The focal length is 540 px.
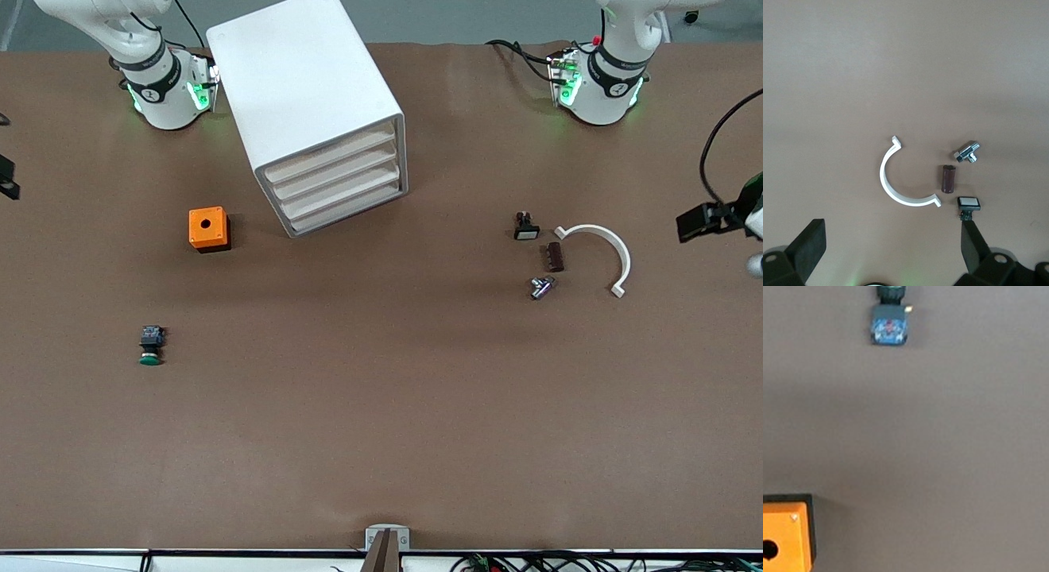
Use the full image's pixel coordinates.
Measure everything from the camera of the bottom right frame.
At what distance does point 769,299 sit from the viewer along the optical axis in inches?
22.57

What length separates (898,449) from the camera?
1.964 ft

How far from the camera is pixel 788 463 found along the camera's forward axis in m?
0.609

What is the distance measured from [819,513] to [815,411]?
117 mm

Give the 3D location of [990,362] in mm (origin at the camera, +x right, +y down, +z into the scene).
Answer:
(91, -71, 574)

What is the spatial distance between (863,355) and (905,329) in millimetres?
60

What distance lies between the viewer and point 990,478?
1.967 feet

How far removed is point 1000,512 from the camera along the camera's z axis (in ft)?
1.991

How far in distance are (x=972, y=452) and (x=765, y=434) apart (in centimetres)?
22.9

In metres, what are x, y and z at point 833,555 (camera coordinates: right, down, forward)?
(-0.082, 0.145, 0.628)

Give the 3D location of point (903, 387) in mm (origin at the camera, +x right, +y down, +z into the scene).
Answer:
(-2, -45, 585)

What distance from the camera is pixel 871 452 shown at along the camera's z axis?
1.972 feet

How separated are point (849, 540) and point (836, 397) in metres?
0.164

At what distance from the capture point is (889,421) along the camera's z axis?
1.945 ft

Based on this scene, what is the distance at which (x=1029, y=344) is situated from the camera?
56.8 cm

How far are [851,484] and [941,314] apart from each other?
210 mm

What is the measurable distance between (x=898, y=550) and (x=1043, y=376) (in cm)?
25.4

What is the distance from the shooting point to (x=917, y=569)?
62.6 centimetres
